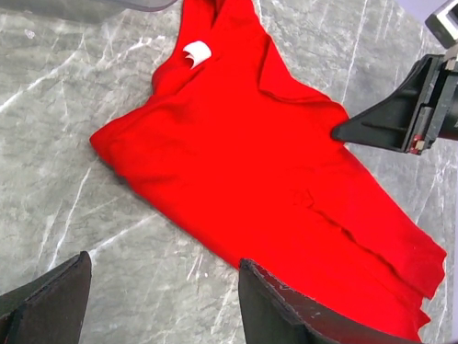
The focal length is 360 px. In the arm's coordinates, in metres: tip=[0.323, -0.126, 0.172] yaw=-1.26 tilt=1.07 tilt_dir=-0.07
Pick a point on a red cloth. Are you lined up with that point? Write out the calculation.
Red cloth: at (229, 150)
Going straight down, the gripper lands at: (57, 256)
Gap right in the image: about 0.159 m
Gap up in the image: about 0.105 m
Image right, in the arm's axes = (cos(yaw), sin(yaw)) = (cos(-1.26), sin(-1.26)) = (0.306, -0.952)
Image up, in the arm's axes = (-sin(yaw), cos(yaw)) = (0.952, 0.306)
Move = gap right * image right + gap up * image up = 0.159 * (0.306, -0.952) + 0.105 * (0.952, 0.306) = (0.149, -0.119) m
New position = tip + move = (0.323, -0.126) + (0.149, -0.119) = (0.472, -0.245) m
Length of the move = sqrt(0.149^2 + (-0.119)^2) = 0.191 m
Lined up (within 0.02 m)? 0.191 >= 0.02, so no
